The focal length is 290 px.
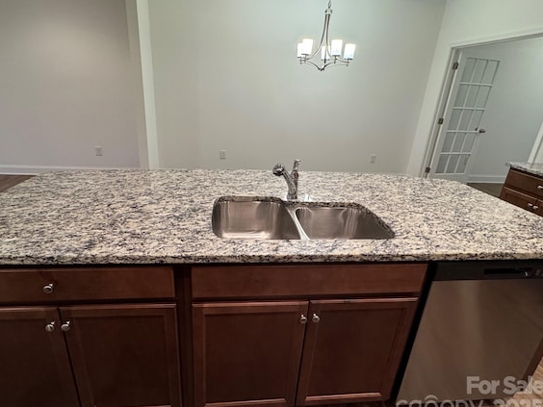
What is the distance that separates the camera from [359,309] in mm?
1136

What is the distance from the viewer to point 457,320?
122 centimetres

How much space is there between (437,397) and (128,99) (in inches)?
182

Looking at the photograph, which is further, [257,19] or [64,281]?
[257,19]

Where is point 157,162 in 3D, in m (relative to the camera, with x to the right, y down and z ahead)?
(-1.63, -0.59, 4.08)

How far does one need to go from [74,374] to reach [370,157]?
4.48 m

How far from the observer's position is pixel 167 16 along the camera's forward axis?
3.53 metres

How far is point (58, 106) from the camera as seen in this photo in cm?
404

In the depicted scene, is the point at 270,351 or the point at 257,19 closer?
the point at 270,351

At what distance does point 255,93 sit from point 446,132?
2.77 metres

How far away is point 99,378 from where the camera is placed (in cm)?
110

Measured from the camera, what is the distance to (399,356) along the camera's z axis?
127 centimetres

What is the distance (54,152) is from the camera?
424 cm

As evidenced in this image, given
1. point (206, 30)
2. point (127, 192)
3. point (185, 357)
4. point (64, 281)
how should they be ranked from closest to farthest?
point (64, 281) < point (185, 357) < point (127, 192) < point (206, 30)

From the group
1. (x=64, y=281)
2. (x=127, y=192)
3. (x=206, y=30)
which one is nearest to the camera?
(x=64, y=281)

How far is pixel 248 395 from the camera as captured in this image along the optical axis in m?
1.24

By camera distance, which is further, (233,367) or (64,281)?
(233,367)

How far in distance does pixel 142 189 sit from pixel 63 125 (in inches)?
148

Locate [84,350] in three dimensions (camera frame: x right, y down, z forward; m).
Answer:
(-0.69, 0.54, 1.04)

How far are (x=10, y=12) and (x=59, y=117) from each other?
1358mm

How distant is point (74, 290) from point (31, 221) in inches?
13.2

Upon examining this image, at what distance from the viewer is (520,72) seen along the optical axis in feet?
14.5

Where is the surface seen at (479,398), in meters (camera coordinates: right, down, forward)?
(0.99, 0.94, 1.45)
